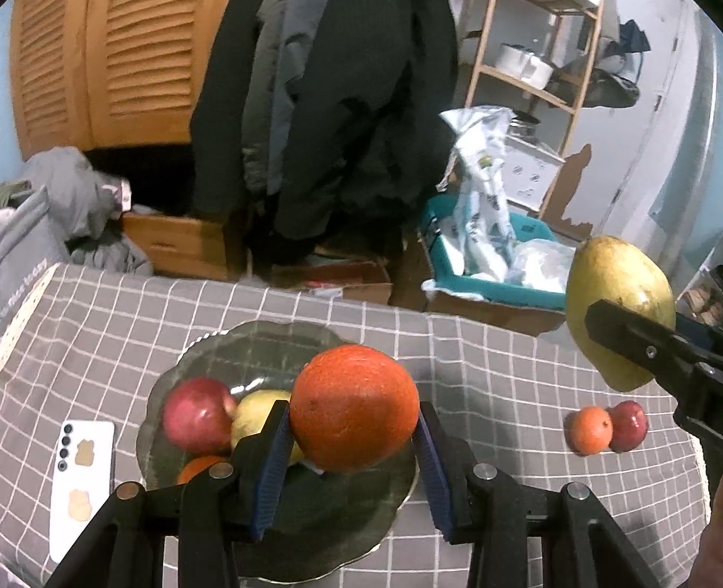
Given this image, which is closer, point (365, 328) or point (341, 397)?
point (341, 397)

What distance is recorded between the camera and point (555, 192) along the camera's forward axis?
1536 millimetres

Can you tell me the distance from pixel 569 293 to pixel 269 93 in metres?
0.51

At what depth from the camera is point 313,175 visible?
508mm

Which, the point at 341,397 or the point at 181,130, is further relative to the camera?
the point at 181,130

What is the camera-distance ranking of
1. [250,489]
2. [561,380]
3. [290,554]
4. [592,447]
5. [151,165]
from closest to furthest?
[250,489], [290,554], [592,447], [561,380], [151,165]

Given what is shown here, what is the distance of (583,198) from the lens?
152.0 centimetres

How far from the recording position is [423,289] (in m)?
0.57

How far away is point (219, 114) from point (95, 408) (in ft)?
1.62

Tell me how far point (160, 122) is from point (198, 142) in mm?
164

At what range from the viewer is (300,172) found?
502mm

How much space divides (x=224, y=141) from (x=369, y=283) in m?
0.45

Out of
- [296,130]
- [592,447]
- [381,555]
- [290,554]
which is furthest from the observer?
[296,130]

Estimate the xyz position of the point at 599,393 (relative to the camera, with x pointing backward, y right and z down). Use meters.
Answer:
(-0.387, 0.369, 0.142)

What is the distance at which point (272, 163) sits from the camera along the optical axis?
1.710 feet

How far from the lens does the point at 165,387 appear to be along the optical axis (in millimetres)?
251

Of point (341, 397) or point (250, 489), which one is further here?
point (341, 397)

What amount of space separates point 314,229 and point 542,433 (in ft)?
1.61

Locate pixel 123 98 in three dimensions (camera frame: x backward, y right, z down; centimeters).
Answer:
(-48.4, -51.9, -45.7)

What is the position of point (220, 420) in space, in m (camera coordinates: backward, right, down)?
(-0.232, -0.114, 0.101)

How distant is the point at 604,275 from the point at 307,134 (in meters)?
0.46

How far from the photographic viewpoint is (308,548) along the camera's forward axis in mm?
194

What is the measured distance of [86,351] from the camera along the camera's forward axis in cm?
28.8
